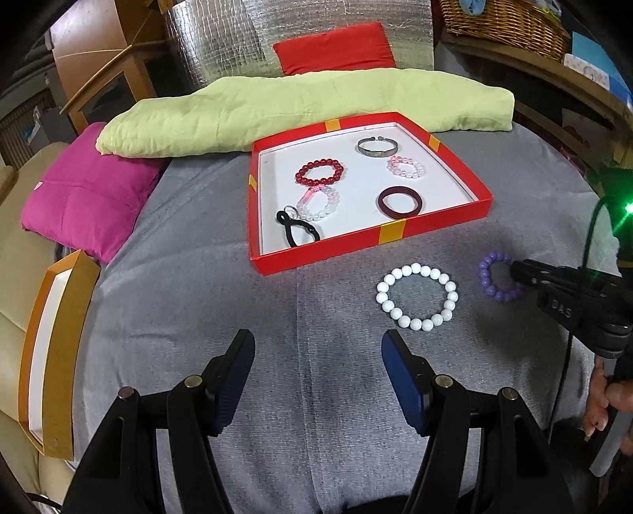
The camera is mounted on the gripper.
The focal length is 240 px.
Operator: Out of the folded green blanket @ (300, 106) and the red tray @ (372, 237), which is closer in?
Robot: The red tray
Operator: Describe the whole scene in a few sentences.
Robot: A gray cloth covers a surface where a shallow box with a white interior holds several bracelets and bands, while a white beaded bracelet and a purple one lie outside it. A magenta pillow, a red pillow and a long light green piece of fabric are arranged around the back and left, with a yellow box at the left edge. Black gripper fingers reach in from the bottom, and another black device is at the right near a person's hand.
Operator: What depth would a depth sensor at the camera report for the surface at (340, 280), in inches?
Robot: Around 8.5 in
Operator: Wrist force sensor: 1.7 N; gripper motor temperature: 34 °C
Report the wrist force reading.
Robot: The wrist force sensor reads 1.7 N.
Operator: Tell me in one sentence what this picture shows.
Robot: Black robot grippers are positioned over a gray cloth surface with bracelets, some lying on the cloth and others inside a red-rimmed box.
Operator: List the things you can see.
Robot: Bracelets, red-rimmed box, yellow box, pillows, green fabric, wicker basket, robot grippers
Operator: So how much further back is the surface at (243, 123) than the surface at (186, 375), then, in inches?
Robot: Around 5.8 in
